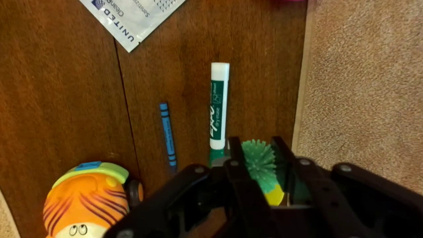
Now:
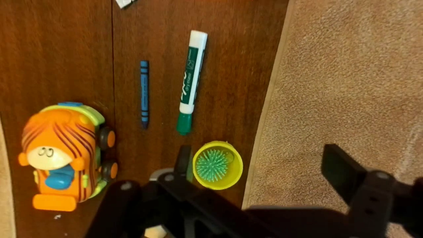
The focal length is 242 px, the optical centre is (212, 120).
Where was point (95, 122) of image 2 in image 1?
[122, 180]
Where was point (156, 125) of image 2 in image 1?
[185, 166]
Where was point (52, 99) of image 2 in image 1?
[63, 162]
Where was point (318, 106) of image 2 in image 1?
[350, 114]
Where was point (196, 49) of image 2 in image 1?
[221, 82]
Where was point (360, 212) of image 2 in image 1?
on the gripper
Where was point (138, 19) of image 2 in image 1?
[150, 60]
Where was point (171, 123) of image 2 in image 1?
[201, 160]
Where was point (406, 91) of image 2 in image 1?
out of view
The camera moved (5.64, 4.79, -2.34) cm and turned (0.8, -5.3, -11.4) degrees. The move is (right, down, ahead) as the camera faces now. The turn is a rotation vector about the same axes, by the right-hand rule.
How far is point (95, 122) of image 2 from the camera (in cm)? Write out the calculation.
Same point in image 1: (122, 180)
Lens distortion: small
Corrected for the turn = (122, 180) rotated by (-0.8, 5.3, 11.4) degrees = (136, 165)
Parallax in y = 165 - 122 = 43 px
Pixels from centre = 165 - 120 = 45 px
Depth = (focal length · move down - pixels from centre · move ahead) / parallax = (242 · 4.79 - 45 · (-2.34)) / 43 = (1159.18 - (-105.3)) / 43 = 1264.48 / 43 = 29.4 cm
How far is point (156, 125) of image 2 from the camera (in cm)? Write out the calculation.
Same point in image 1: (185, 166)
Lens distortion: small
Corrected for the turn = (185, 166) rotated by (-0.8, 5.3, 11.4) degrees = (198, 165)
Parallax in x = 198 - 156 = 42 px
Pixels from centre = 198 - 212 = -14 px
Depth = (focal length · move right - pixels from centre · move ahead) / parallax = (242 · 5.64 - (-14) · (-2.34)) / 42 = (1364.88 - 32.76) / 42 = 1332.12 / 42 = 31.7 cm
